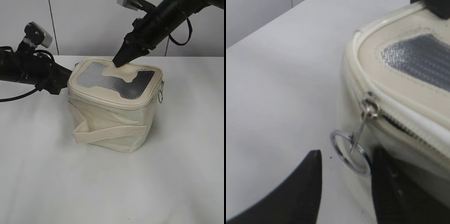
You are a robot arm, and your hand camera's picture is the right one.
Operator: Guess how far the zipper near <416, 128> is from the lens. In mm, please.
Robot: About 88 mm.
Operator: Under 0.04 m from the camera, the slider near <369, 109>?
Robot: nope
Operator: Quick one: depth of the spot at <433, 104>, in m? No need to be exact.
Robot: I'd estimate 0.09 m.
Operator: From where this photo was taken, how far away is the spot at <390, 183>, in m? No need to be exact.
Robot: It's roughly 0.09 m from the lens.
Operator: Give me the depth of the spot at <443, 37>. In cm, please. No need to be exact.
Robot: That's 12 cm.
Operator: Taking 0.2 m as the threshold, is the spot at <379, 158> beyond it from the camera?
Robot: nope
